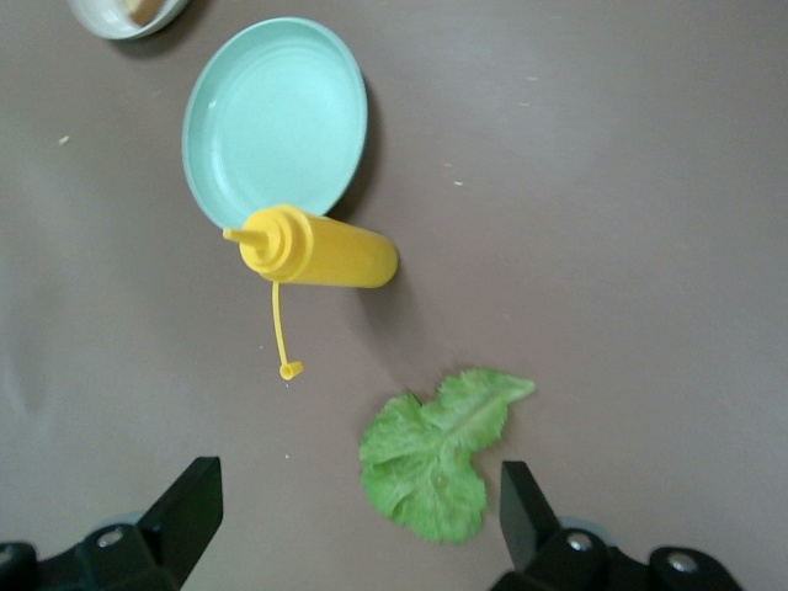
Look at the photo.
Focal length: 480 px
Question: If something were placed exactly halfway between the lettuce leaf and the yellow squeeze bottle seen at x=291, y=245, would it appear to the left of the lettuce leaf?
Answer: Yes.

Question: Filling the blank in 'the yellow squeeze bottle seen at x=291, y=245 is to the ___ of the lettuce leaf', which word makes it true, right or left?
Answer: Left.

